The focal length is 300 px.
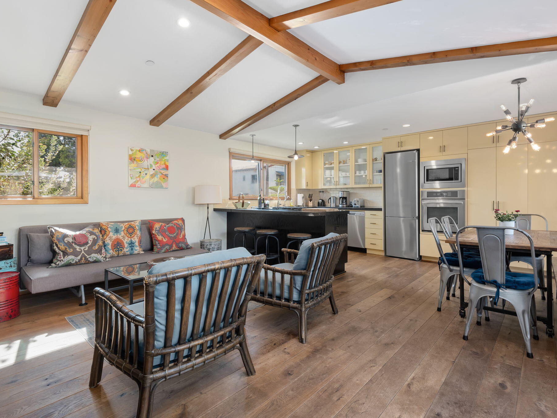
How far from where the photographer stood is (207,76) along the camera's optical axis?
3.47 m

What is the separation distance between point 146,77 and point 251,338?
121 inches

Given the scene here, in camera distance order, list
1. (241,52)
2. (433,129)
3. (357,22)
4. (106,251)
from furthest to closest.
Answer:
(433,129) > (106,251) > (241,52) > (357,22)

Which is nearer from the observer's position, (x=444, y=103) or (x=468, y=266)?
(x=468, y=266)

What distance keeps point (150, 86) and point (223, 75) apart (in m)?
0.92

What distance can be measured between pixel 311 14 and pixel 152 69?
1930mm

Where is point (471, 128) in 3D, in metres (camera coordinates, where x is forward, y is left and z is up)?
(4.72, -3.10, 1.30)

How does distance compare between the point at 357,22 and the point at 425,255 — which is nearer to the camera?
the point at 357,22

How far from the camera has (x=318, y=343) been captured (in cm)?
230

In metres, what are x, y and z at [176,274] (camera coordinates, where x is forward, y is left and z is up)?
(1.36, 0.46, -0.30)

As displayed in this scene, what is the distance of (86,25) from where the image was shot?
2486 millimetres

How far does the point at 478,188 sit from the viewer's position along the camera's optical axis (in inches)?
185

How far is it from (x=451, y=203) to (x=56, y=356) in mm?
5397

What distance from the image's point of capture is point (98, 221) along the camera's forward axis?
4.17 meters

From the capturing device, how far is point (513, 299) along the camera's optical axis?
216cm

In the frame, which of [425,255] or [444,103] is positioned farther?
[425,255]

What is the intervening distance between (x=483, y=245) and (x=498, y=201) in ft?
10.0

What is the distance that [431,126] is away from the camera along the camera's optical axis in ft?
16.0

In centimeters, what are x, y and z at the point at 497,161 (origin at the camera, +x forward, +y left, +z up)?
(452, -338, 74)

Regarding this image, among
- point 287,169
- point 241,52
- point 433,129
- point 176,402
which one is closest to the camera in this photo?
point 176,402

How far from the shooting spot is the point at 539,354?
6.88 feet

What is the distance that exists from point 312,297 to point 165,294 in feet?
4.68

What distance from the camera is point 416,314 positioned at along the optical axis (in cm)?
284
